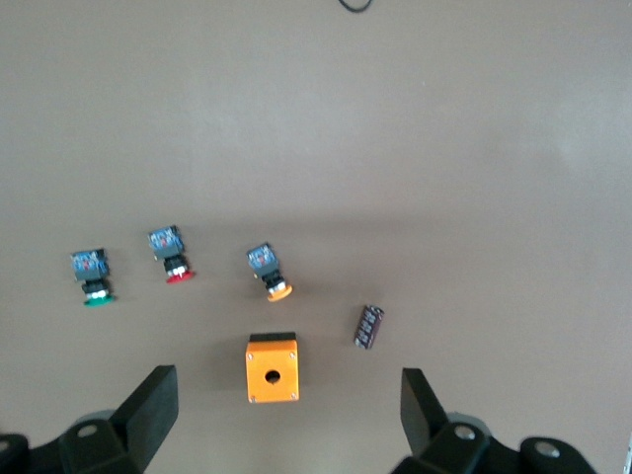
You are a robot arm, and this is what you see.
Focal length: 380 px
In this picture, how far from the camera is point [83, 248] in centimeters?
55 centimetres
How far is point [460, 23] from where the picture was taken in centimeters?
53 centimetres
Is it the case that point [33, 226] is closer to the camera than point [364, 405]? (Y/N)
Y
I'm wondering how far point [460, 23] is from point [83, 248]. Report lengths in centimeters.
62 centimetres
Looking at this photo, what's the depth of point [172, 144] in centimeters?
53 centimetres
At what distance from the camera does point [42, 19] appear in centimeters?
49 centimetres
how far away is point [98, 338] from the camera in this shot
Report lengths in centimeters.
57 centimetres
